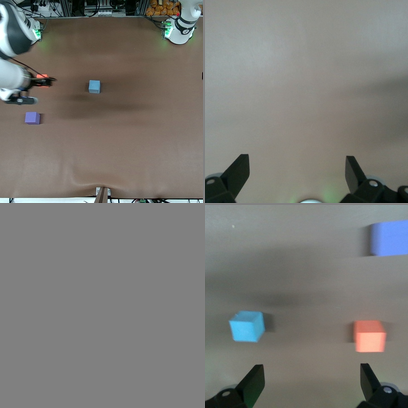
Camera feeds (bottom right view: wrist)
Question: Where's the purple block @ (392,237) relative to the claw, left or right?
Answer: Right

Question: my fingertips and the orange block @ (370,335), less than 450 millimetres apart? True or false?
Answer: True

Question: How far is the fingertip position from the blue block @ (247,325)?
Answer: Roughly 30 centimetres

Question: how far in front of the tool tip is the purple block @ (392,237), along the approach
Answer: Roughly 16 centimetres

